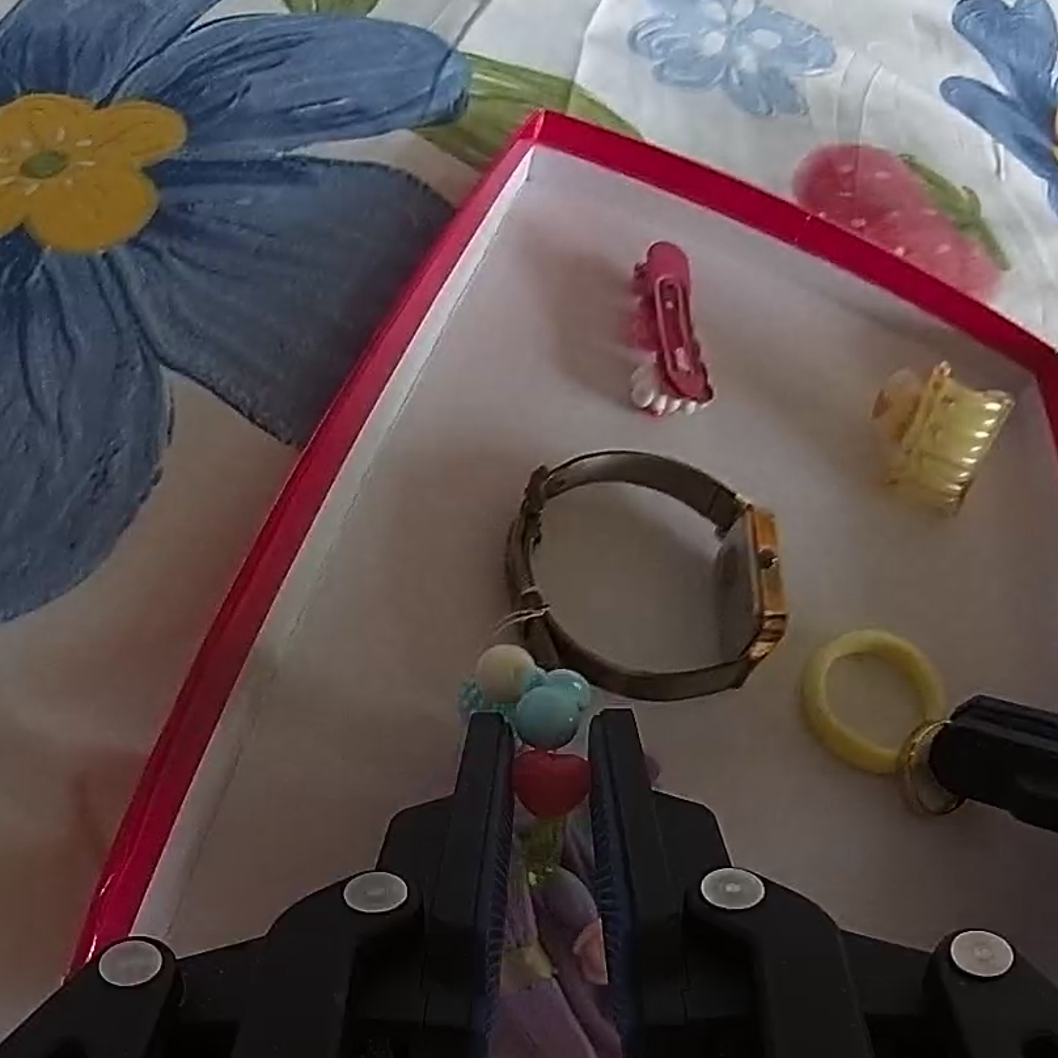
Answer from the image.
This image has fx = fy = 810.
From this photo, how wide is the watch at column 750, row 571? approximately 5.7 cm
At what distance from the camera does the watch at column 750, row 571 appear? approximately 16.8 cm
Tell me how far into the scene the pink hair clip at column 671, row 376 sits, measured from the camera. approximately 21.0 cm
